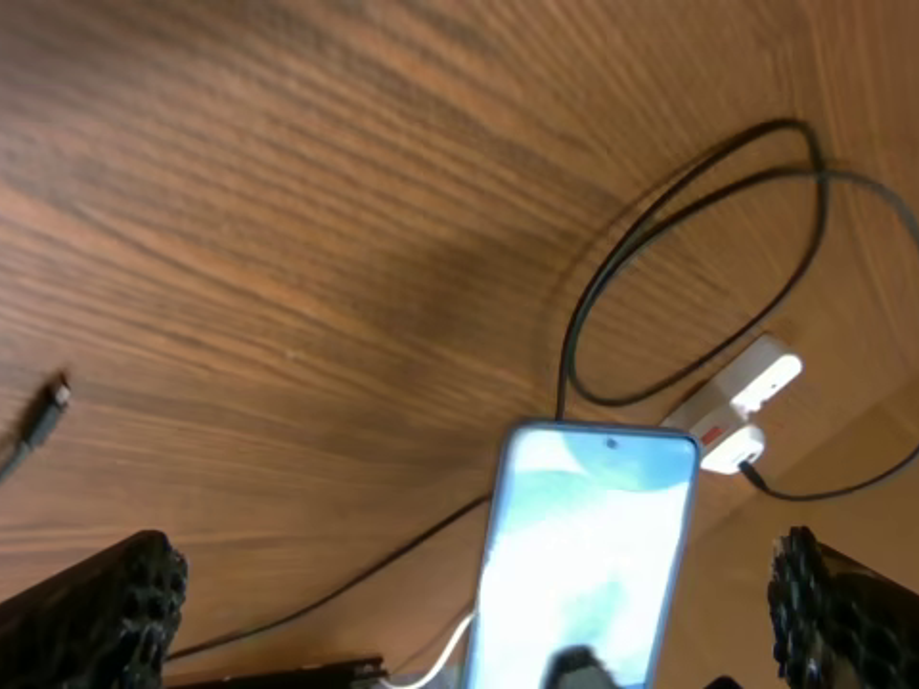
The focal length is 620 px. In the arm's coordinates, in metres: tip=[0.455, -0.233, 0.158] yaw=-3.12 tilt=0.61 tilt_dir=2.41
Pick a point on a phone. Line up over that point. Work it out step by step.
Phone: at (592, 496)
Spot straight below the gripper: (243, 92)
Gap right in the picture ≈ 0.063 m
Gap up in the picture ≈ -0.099 m
Picture right, in the arm's axes = (cos(yaw), sin(yaw)) = (cos(-3.12), sin(-3.12)) = (-1.000, -0.022)
Picture up, in the arm's axes = (-sin(yaw), cos(yaw)) = (0.022, -1.000)
Move = gap right × picture right + gap up × picture up = 0.063 × (-1.000, -0.022) + (-0.099) × (0.022, -1.000) = (-0.065, 0.098) m
Goal = tip + move = (0.455, -0.233) + (-0.065, 0.098) = (0.390, -0.135) m
Distance to move = √((-0.065)² + 0.098²) = 0.118 m
Lined up to begin with (within 0.02 m)? 0.118 ≥ 0.02, so no
